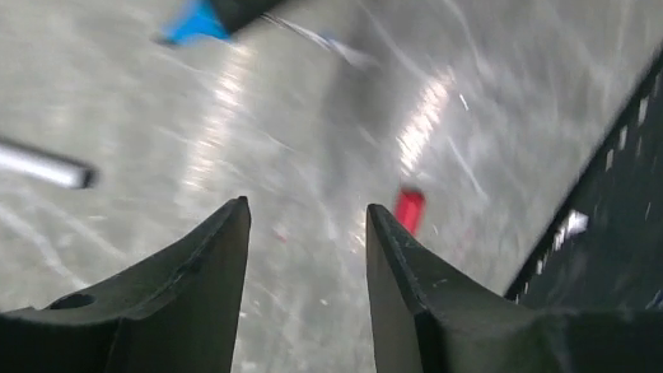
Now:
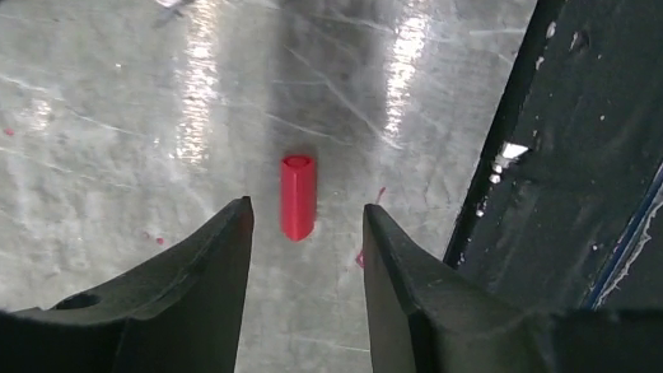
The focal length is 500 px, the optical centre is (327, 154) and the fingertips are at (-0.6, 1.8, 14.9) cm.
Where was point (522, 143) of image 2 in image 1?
[584, 213]
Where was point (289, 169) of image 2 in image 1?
[406, 202]
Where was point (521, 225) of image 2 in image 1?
[569, 283]
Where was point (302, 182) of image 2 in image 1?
[413, 214]
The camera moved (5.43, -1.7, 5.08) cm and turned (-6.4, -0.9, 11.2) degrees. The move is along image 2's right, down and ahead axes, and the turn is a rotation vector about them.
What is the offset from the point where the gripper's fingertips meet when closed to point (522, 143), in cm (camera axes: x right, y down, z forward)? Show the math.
Match in image 1: (584, 213)
Lens distortion: small
Corrected for the turn = (584, 213) rotated by (6.4, 0.9, -11.2) degrees = (595, 105)
Parallax in x = 595 - 522 = 73 px
Pixels from centre = 595 - 327 = 268 px
Depth = (focal length · move right - pixels from centre · move ahead) / parallax = (500 · 5.43 - 268 · 5.08) / 73 = (2715 - 1361.44) / 73 = 1353.56 / 73 = 18.5 cm
Right of the camera = (x - centre x) · depth / focal length = (522 - 327) · 18.5 / 500 = 7.2 cm
Down from the camera = (y - centre y) · depth / focal length = (143 - 154) · 18.5 / 500 = -0.4 cm
Offset = (right, down, depth) - fingertips = (7.2, -0.4, 18.5) - (-0.6, 1.8, 14.9) = (7.8, -2.2, 3.6) cm
Between the fingers? no
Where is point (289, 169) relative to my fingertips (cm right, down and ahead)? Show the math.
Match in image 1: (406, 202)
Lens distortion: small
Corrected for the turn = (406, 202) rotated by (6.4, 0.9, -11.2) degrees = (416, 129)
Parallax in x = 416 - 289 = 127 px
Pixels from centre = 416 - 327 = 89 px
Depth = (focal length · move right - pixels from centre · move ahead) / parallax = (500 · 5.43 - 89 · 5.08) / 127 = (2715 - 452.12) / 127 = 2262.88 / 127 = 17.8 cm
Right of the camera = (x - centre x) · depth / focal length = (289 - 327) · 17.8 / 500 = -1.4 cm
Down from the camera = (y - centre y) · depth / focal length = (169 - 154) · 17.8 / 500 = 0.5 cm
Offset = (right, down, depth) - fingertips = (-1.4, 0.5, 17.8) - (-0.6, 1.8, 14.9) = (-0.8, -1.3, 2.9) cm
Between the fingers? no
